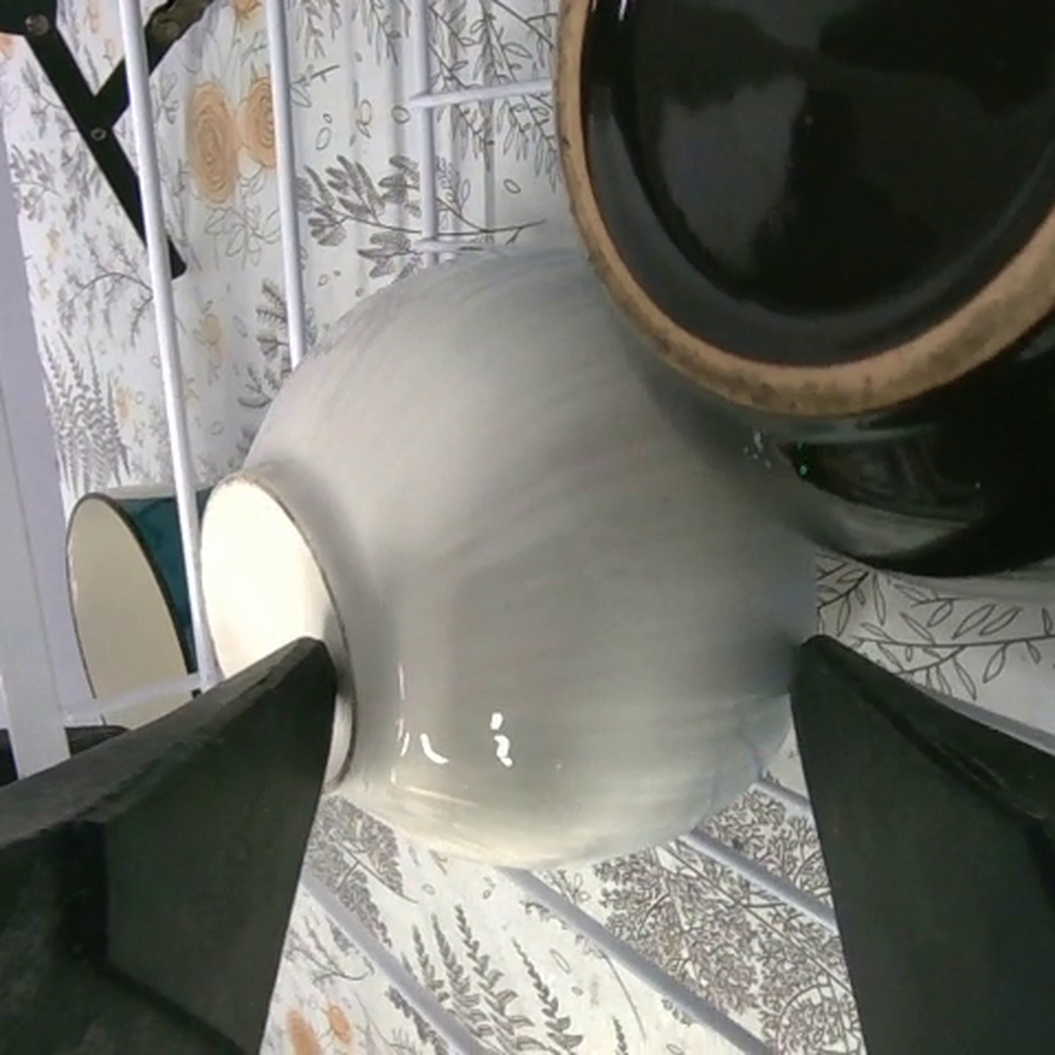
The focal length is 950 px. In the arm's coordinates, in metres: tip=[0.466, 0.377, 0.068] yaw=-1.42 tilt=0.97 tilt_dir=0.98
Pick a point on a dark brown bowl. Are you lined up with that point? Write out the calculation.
Dark brown bowl: pixel (1053, 247)
Where the gripper would land, going straight down: (562, 655)
Error right in the image ≈ 0.078 m
Error up in the image ≈ 0.060 m
Image right, in the arm's axes = (cos(yaw), sin(yaw)) = (cos(-1.42), sin(-1.42)) = (0.150, -0.989)
Image up, in the arm's axes = (-sin(yaw), cos(yaw)) = (0.989, 0.150)
Move = error right × image right + error up × image up = 0.078 × (0.150, -0.989) + 0.060 × (0.989, 0.150) = (0.071, -0.068) m
Goal = tip + move = (0.466, 0.377) + (0.071, -0.068) = (0.537, 0.309) m
Length of the move = √(0.071² + (-0.068)²) = 0.098 m
Lined up (within 0.02 m)? 0.098 ≥ 0.02, so no
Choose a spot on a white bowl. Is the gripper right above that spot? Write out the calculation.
White bowl: pixel (478, 522)
Where the gripper would land, going straight down: (562, 655)
Error right in the image ≈ 0.002 m
Error up in the image ≈ 0.025 m
Image right, in the arm's axes = (cos(yaw), sin(yaw)) = (cos(-1.42), sin(-1.42)) = (0.150, -0.989)
Image up, in the arm's axes = (-sin(yaw), cos(yaw)) = (0.989, 0.150)
Move = error right × image right + error up × image up = 0.002 × (0.150, -0.989) + 0.025 × (0.989, 0.150) = (0.025, 0.002) m
Goal = tip + move = (0.466, 0.377) + (0.025, 0.002) = (0.491, 0.379) m
Length of the move = √(0.025² + 0.002²) = 0.025 m
Lined up (within 0.02 m)? 0.025 ≥ 0.02, so no
